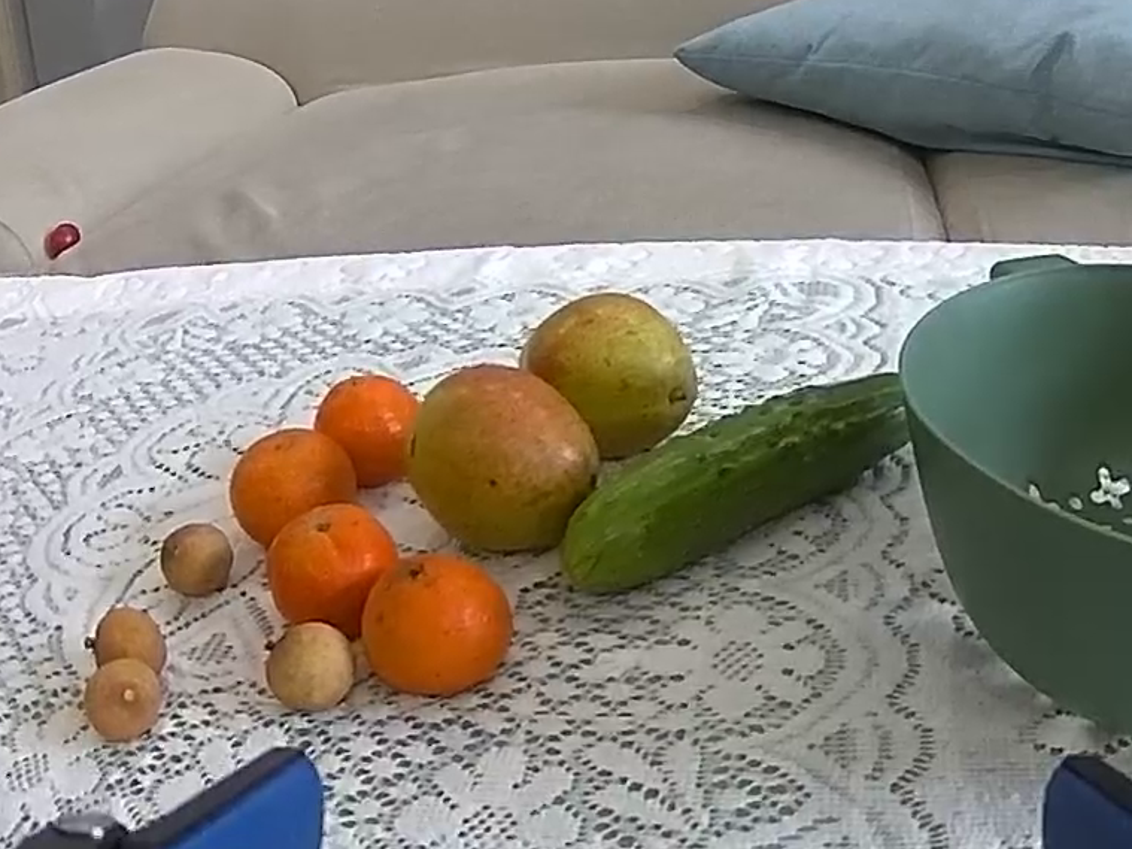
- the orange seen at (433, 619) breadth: 0.044 m
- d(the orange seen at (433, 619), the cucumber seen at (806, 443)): 0.146 m
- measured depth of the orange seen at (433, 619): 0.313 m
